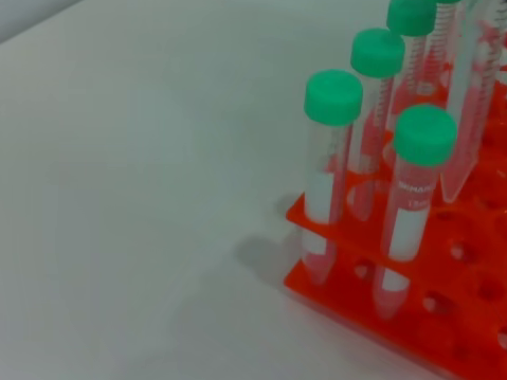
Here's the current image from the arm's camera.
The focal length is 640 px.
Question: How far should the jaws open to grab the cap seen at (426, 136)? Roughly is fine.
Answer: 2 cm.

